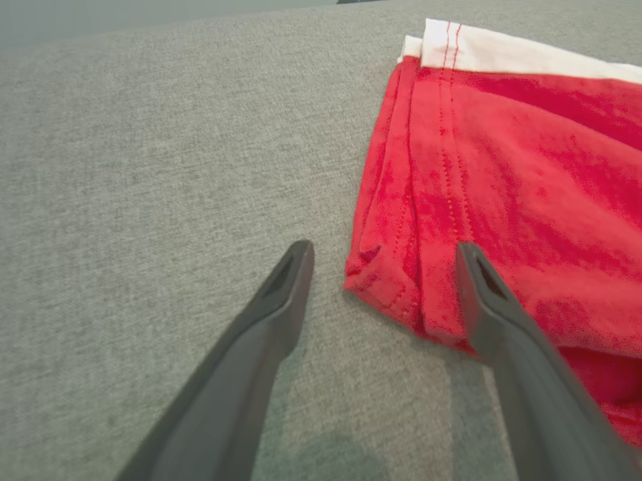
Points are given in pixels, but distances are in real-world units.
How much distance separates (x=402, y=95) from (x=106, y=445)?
0.516 feet

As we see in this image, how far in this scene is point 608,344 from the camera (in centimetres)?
8.3

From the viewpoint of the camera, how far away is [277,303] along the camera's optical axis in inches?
3.25

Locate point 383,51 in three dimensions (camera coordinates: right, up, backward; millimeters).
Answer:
(34, 101, -183)

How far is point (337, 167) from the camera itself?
14.0cm

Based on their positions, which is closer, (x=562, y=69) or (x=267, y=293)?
(x=267, y=293)

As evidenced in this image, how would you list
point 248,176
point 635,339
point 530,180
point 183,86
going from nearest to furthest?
point 635,339 → point 530,180 → point 248,176 → point 183,86

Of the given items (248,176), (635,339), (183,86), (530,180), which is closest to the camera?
(635,339)

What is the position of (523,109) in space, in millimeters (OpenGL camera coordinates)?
(85, 55, -135)

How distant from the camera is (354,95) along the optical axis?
6.38 inches

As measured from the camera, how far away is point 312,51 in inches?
7.06

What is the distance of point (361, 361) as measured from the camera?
103 millimetres

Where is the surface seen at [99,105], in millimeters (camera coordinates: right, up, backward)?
(-89, 55, -152)

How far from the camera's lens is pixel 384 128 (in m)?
0.144

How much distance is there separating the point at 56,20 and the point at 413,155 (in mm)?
457

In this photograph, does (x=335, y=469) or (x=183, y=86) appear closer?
(x=335, y=469)

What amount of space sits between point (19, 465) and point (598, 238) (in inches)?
6.76

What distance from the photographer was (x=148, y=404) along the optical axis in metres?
0.098

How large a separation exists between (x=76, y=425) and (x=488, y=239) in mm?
126

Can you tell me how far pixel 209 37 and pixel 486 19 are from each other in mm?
163

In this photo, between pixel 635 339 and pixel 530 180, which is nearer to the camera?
pixel 635 339

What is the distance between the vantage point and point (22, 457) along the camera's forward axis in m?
0.092

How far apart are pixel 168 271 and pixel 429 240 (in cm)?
8.3
